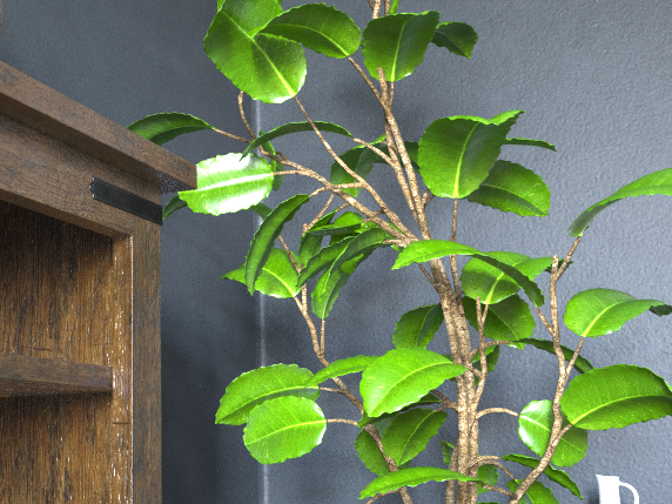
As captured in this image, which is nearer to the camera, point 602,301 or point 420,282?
point 602,301

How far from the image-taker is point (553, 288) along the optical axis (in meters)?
1.62

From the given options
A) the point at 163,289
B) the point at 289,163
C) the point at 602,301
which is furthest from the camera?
the point at 163,289

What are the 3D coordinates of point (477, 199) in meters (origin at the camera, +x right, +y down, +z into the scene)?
(0.26, -0.10, 1.98)

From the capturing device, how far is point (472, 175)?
1772 millimetres

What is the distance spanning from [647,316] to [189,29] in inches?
54.8

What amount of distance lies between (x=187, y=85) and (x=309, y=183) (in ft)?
1.67

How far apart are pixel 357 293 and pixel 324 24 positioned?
4.32 ft

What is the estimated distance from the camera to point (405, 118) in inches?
117

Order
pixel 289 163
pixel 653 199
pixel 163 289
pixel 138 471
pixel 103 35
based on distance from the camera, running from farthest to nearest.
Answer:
pixel 653 199 > pixel 163 289 > pixel 103 35 > pixel 289 163 > pixel 138 471

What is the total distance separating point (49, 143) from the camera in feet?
4.40

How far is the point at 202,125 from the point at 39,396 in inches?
26.6

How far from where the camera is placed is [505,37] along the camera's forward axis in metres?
2.92

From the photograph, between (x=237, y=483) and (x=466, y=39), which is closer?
(x=466, y=39)

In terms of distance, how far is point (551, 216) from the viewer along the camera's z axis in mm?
2796

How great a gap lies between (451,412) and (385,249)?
48cm

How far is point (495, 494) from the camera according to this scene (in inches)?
107

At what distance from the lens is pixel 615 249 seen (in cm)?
273

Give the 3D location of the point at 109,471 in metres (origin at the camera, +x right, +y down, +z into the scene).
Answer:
(-0.34, 0.33, 1.54)

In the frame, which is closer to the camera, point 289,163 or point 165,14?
point 289,163

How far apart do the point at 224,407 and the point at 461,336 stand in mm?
514

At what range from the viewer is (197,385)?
103 inches

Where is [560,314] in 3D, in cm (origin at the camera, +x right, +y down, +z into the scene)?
(58, 16, 274)
